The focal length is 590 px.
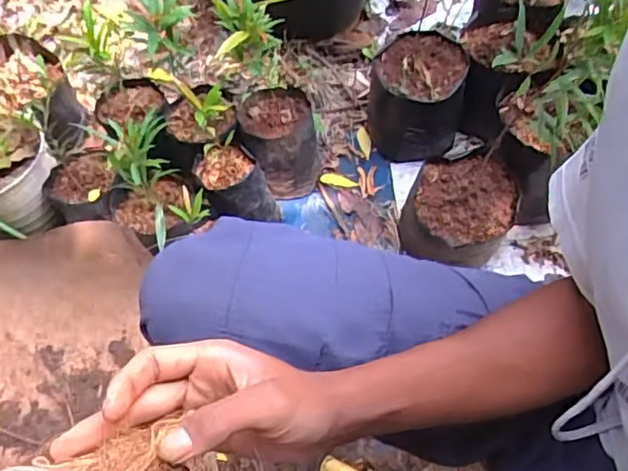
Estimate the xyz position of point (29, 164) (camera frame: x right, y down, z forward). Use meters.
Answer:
(-0.392, -0.099, 0.808)

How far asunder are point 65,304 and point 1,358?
0.391ft

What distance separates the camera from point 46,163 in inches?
32.25

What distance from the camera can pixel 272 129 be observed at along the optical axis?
0.904 m

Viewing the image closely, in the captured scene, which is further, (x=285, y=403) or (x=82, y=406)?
(x=82, y=406)

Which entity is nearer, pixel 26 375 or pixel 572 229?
pixel 572 229

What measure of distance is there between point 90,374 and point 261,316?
56.2 centimetres

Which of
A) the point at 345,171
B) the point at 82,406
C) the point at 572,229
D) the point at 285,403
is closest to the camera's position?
the point at 285,403

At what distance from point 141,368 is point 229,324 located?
0.247 ft

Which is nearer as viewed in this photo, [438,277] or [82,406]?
[438,277]

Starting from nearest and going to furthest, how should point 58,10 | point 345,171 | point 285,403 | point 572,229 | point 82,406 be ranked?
point 285,403 < point 572,229 < point 82,406 < point 345,171 < point 58,10

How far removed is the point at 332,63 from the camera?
108.2cm

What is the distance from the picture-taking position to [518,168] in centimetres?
81.6

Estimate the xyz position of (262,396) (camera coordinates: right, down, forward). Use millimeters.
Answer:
(-28, 87, 317)

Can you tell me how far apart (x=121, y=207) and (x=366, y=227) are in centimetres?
36.9

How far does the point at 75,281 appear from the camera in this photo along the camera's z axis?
2.872 ft

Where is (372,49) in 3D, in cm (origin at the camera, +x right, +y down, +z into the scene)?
(10.8, -33.9, 107.0)

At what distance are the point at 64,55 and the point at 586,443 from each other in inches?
45.37

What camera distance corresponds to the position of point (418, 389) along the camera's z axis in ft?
1.229

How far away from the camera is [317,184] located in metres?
0.960

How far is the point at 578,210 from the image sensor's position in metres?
0.409

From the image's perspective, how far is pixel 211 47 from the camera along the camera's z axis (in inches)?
46.10

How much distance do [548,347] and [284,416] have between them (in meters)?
0.198
